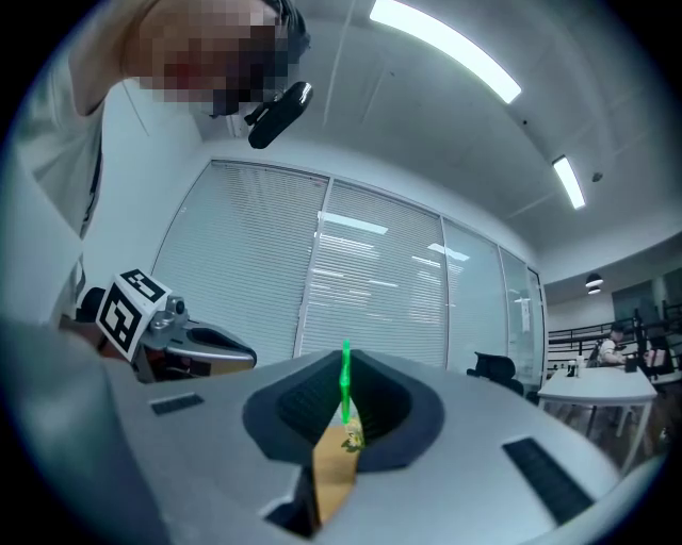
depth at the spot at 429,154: 5 ft
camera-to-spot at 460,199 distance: 5 ft
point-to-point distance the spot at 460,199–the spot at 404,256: 4 ft
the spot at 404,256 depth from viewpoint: 4 ft
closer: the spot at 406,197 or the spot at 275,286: The spot at 275,286
